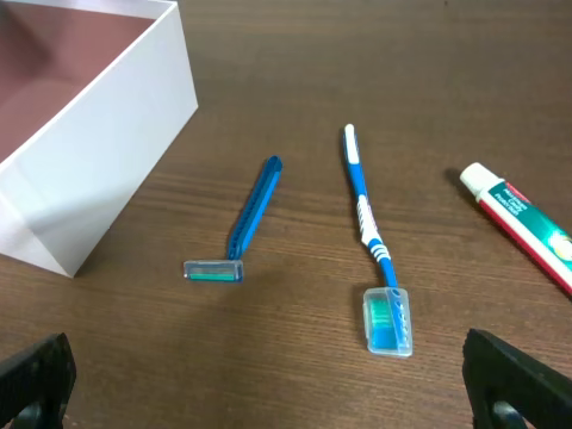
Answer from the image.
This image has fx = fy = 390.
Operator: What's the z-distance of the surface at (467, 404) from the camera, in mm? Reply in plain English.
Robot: It's roughly 197mm from the lens.
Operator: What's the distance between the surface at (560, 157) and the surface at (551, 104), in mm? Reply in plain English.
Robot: approx 72mm
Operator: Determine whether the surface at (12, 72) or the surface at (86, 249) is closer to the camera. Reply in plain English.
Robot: Looks like the surface at (86, 249).
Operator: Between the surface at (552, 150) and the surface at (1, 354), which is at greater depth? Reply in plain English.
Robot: The surface at (552, 150) is further away.
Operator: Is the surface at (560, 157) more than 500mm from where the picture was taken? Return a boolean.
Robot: false
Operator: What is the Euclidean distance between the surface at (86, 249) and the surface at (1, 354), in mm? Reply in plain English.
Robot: Roughly 75mm in a straight line.
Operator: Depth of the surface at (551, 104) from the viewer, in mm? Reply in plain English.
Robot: I'd say 352mm.
